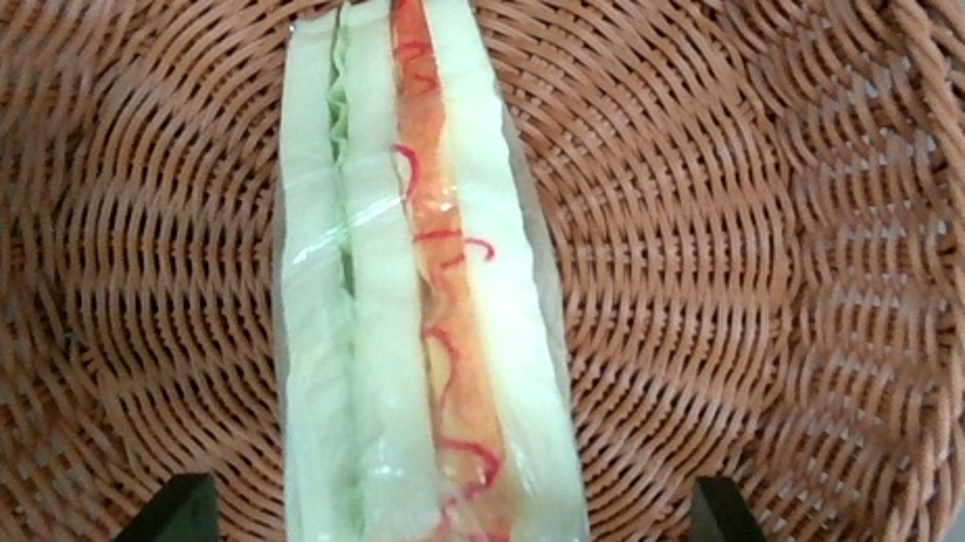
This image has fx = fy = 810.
[request] Is the left half of the image free of the part of the reddish-brown woven basket at pixel (807, 159)?
[reply] yes
[request] Which way must the camera pan, right or left, for the reddish-brown woven basket at pixel (807, 159) to arrive at the middle of the frame?
[reply] right
